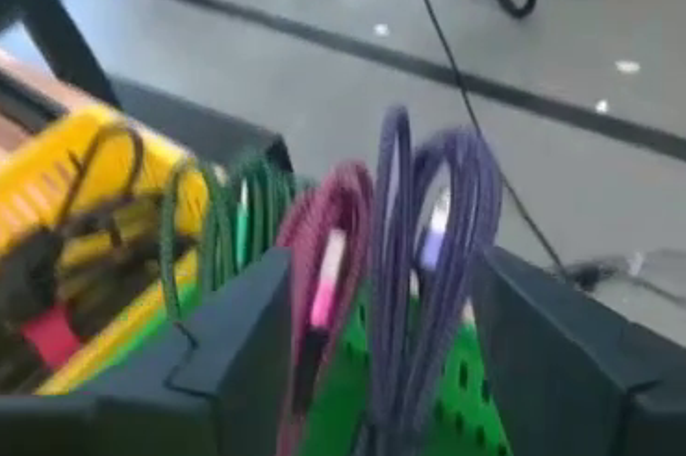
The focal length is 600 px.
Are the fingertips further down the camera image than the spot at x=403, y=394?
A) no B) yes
A

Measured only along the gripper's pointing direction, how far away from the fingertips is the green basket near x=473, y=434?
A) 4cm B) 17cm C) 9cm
A

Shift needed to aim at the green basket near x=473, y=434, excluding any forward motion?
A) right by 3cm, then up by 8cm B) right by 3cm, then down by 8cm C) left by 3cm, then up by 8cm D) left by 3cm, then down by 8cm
B

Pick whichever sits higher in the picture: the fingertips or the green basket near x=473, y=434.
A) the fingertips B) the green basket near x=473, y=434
A

